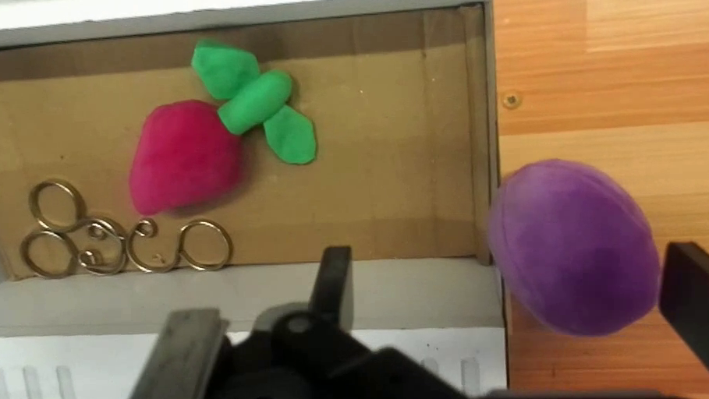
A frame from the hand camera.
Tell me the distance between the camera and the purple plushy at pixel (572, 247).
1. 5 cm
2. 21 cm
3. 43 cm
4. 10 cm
2
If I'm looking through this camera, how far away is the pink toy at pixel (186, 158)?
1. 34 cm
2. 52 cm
1
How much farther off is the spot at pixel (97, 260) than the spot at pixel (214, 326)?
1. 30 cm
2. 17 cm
1
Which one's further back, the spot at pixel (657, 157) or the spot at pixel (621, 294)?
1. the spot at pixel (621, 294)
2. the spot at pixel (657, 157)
2
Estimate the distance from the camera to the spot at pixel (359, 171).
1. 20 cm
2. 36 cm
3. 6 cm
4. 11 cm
2
